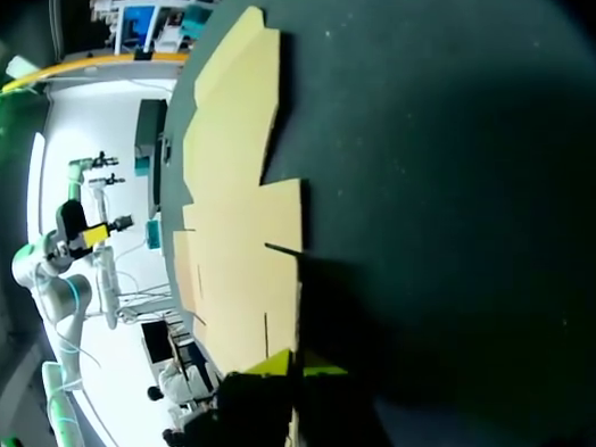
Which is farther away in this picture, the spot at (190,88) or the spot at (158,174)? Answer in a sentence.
I think the spot at (158,174).
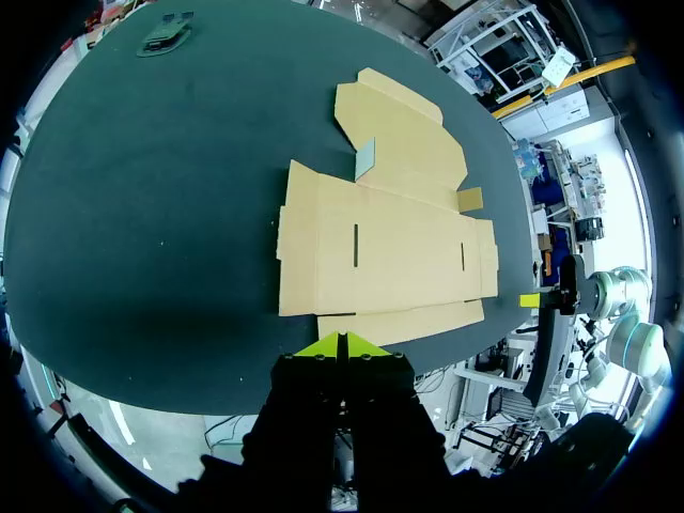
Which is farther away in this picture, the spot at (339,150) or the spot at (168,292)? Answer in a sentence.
I think the spot at (339,150).
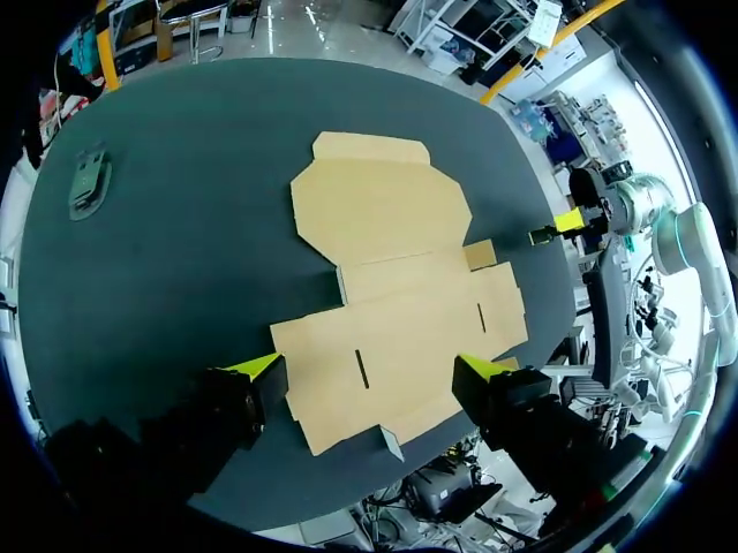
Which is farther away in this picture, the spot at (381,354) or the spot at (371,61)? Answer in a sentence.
I think the spot at (371,61).
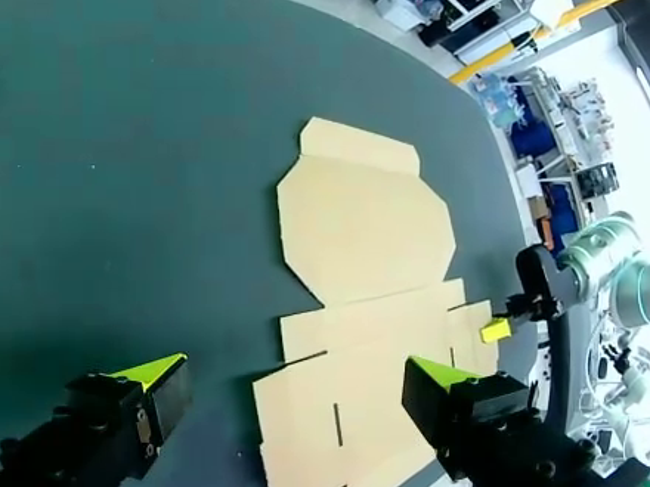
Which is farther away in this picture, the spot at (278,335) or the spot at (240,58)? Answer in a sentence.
I think the spot at (240,58).
